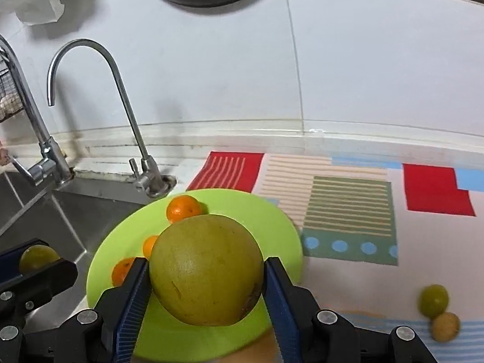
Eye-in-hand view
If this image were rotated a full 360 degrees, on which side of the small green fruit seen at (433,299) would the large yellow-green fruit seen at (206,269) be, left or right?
left
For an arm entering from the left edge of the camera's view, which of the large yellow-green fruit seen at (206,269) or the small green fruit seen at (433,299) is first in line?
the large yellow-green fruit
